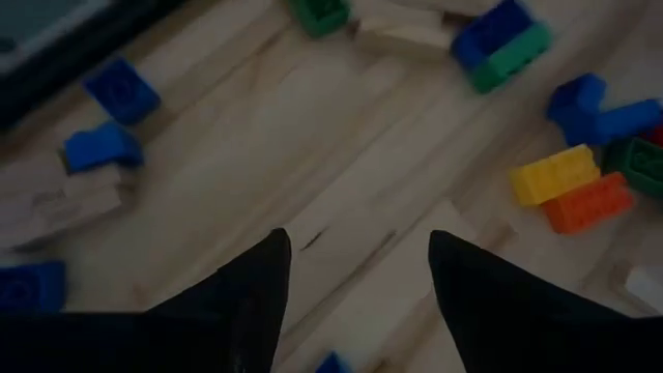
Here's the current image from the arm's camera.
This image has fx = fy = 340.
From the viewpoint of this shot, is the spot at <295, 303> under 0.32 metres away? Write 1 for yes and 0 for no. 1
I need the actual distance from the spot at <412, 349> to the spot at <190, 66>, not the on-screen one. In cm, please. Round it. Somewhere around 27 centimetres.
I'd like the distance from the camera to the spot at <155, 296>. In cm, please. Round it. The spot at <155, 296> sits about 23 centimetres away.
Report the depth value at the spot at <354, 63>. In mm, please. Estimated at 274 millimetres.
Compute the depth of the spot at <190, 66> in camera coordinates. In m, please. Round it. It's about 0.25 metres away.
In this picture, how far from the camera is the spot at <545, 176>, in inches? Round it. 10 inches.
